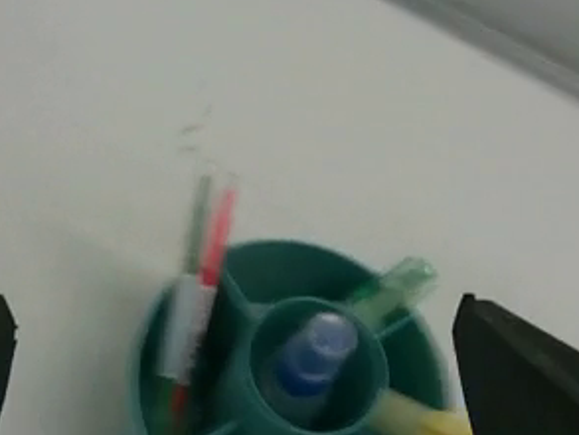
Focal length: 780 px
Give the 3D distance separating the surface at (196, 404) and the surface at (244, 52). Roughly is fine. about 30 centimeters
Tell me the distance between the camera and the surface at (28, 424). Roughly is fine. about 40 centimeters
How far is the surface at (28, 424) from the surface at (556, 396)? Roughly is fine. about 35 centimeters
